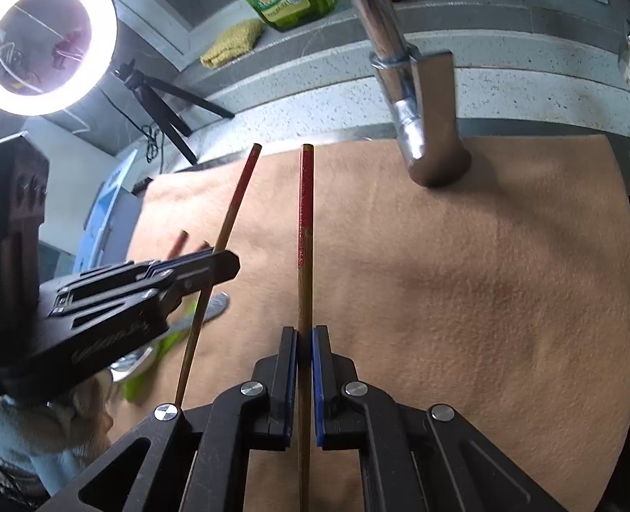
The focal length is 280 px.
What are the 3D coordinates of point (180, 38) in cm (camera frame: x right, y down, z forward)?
(-25.1, -41.9, 36.3)

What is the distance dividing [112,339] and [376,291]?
0.449ft

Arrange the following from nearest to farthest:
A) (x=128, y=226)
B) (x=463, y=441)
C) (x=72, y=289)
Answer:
(x=463, y=441)
(x=72, y=289)
(x=128, y=226)

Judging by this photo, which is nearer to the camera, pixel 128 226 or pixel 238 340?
pixel 238 340

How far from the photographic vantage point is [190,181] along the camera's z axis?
0.983 feet

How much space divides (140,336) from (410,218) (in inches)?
6.18

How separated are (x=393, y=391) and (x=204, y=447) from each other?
112 mm

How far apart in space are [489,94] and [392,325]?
0.256 meters

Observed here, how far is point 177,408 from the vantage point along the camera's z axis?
6.4 cm

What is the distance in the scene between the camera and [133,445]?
47mm

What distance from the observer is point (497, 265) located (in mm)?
129

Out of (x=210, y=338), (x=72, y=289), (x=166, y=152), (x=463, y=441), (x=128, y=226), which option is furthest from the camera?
(x=166, y=152)

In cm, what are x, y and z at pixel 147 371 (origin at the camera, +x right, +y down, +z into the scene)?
(-17.7, 12.2, 23.8)

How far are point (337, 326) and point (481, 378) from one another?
0.090m

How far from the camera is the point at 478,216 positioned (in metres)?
0.143

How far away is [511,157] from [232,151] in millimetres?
342

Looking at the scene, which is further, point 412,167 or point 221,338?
point 221,338

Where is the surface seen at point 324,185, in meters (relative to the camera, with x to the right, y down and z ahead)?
(0.008, -0.053, 0.206)

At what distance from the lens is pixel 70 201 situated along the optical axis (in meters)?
0.483

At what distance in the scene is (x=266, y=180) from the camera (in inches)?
9.37

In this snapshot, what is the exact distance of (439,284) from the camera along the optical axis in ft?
0.468

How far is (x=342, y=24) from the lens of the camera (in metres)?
0.234

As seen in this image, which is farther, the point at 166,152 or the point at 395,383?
the point at 166,152
